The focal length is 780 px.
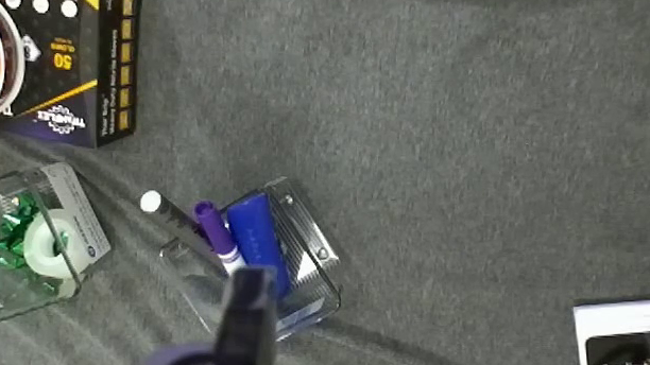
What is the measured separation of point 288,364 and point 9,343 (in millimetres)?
261

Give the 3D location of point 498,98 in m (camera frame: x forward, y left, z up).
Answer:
(0.544, -0.121, 0.059)

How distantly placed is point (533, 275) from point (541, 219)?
0.145 feet

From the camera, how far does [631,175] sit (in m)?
0.54

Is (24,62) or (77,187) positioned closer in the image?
(24,62)

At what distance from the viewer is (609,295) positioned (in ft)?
1.85

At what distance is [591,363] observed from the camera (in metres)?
0.57

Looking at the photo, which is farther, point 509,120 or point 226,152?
point 226,152

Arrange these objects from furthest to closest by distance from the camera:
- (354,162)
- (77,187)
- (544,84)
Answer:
(77,187) → (354,162) → (544,84)

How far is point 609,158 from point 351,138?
0.18 m

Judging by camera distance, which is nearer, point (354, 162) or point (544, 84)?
point (544, 84)

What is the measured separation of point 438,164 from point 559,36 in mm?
121

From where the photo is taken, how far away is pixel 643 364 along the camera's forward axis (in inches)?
21.94

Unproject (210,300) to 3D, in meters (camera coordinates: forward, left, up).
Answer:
(0.610, 0.089, -0.093)

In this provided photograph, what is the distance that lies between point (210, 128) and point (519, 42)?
0.24 meters

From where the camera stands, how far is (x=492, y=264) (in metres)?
0.58

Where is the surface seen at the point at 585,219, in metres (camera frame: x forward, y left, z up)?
(0.553, -0.187, -0.026)

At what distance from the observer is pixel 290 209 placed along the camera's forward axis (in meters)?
0.60

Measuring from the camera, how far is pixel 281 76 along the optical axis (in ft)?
1.89

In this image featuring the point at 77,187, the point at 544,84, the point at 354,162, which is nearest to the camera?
the point at 544,84

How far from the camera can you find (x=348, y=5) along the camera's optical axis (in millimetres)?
551

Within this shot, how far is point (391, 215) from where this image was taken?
58.5 cm

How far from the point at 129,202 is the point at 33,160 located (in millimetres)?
86
